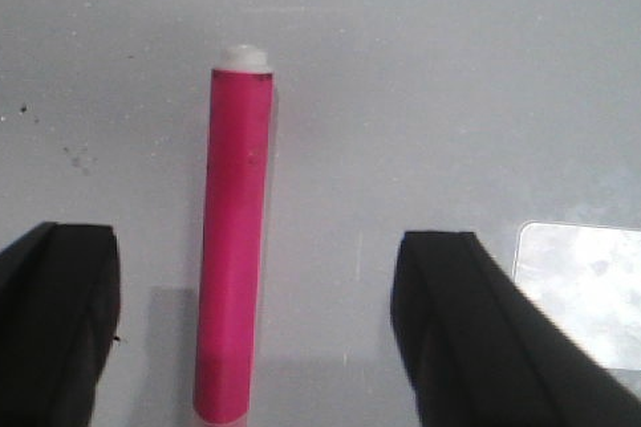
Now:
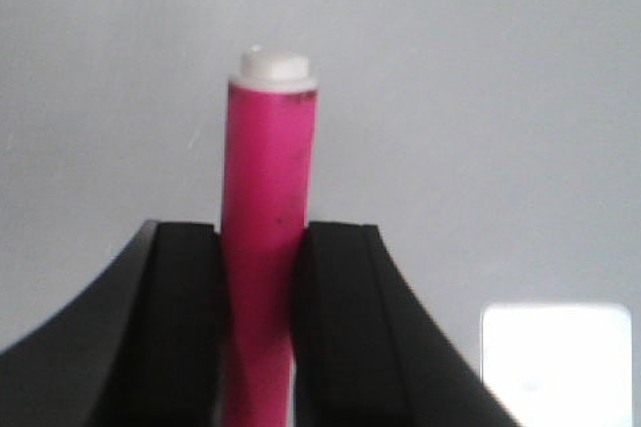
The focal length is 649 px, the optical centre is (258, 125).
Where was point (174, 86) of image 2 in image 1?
out of view
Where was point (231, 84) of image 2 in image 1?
moved
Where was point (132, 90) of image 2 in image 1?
out of view
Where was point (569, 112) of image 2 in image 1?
out of view
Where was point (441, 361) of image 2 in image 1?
on the gripper
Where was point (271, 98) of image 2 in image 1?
moved
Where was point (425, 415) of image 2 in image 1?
on the gripper
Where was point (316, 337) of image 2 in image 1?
on the gripper
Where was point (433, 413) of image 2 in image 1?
on the gripper
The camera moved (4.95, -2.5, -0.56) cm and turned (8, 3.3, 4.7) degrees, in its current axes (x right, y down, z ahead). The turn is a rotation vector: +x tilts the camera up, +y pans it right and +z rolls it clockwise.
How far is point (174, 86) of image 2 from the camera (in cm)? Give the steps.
Match in image 1: out of view, so can't triangulate
Depth ~ 17.6 cm
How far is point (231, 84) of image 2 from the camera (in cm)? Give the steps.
Match in image 1: it moved, so can't triangulate
Depth ~ 10.0 cm
